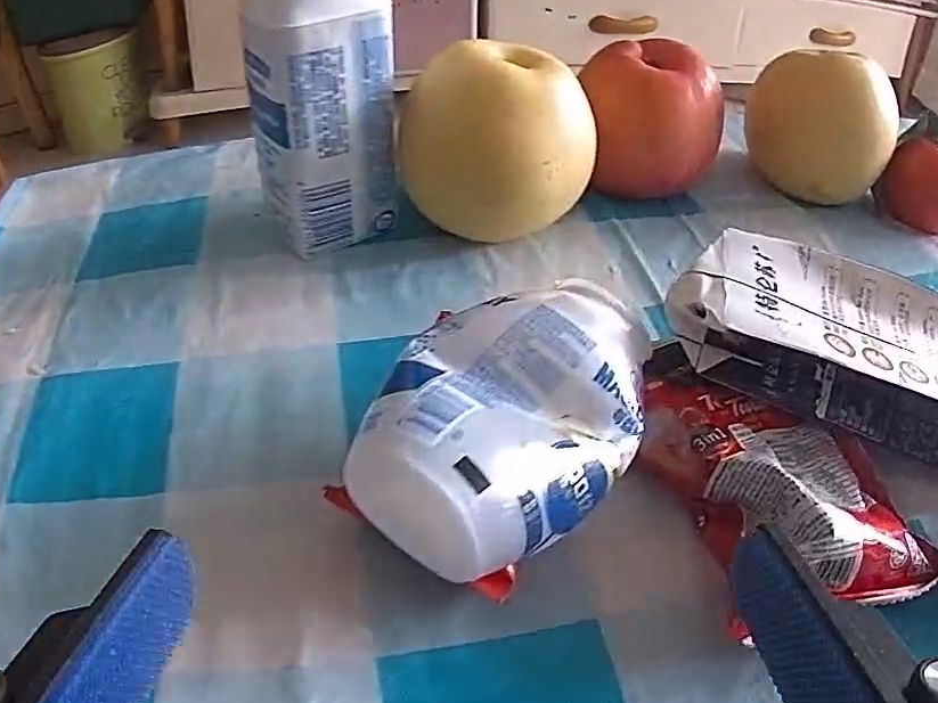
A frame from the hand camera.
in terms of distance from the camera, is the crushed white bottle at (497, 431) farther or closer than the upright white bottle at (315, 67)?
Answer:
Closer.
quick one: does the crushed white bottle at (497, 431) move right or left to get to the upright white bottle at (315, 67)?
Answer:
Left.
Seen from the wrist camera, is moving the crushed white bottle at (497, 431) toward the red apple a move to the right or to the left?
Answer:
Right.
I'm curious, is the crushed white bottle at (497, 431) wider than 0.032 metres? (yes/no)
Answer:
Yes.
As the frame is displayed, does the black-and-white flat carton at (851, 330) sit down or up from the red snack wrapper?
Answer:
Up.
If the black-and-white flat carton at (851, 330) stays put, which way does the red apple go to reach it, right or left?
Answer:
Right.
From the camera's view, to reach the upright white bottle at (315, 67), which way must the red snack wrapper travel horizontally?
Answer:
Left.
